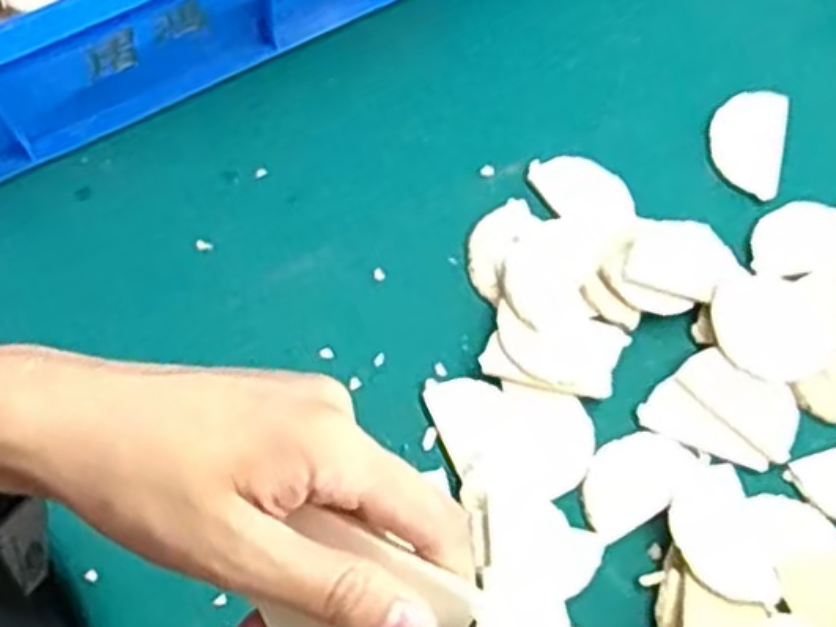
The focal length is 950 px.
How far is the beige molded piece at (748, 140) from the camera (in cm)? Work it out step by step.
Endpoints: (759, 90), (759, 202)
Physical span ≈ 6.9 cm
Span in pixels = 202 - 90 = 112 px
Distance = focal length × physical span / span in pixels = 950 × 6.9 / 112 = 58.5 cm
